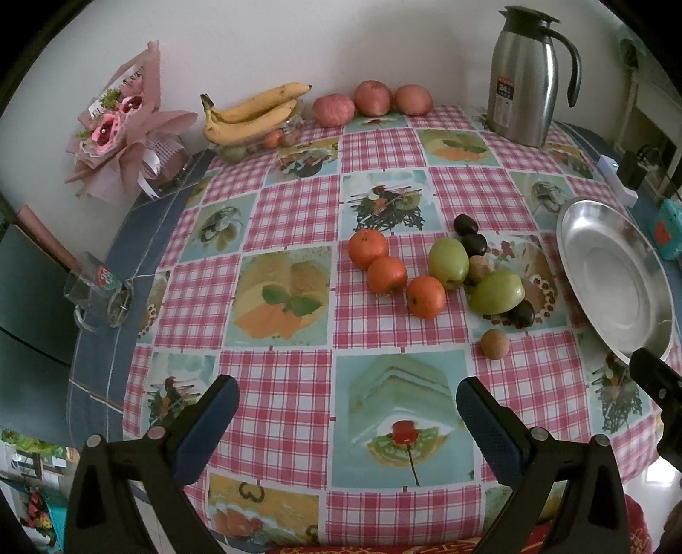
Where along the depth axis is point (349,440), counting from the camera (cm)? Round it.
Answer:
19 centimetres.
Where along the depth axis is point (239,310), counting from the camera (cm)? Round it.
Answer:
27 centimetres.
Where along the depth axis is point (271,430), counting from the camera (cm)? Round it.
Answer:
21 centimetres.
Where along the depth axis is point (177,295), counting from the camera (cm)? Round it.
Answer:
31 centimetres.
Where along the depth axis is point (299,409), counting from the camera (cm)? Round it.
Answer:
21 centimetres.
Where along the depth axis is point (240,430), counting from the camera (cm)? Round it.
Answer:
21 centimetres.
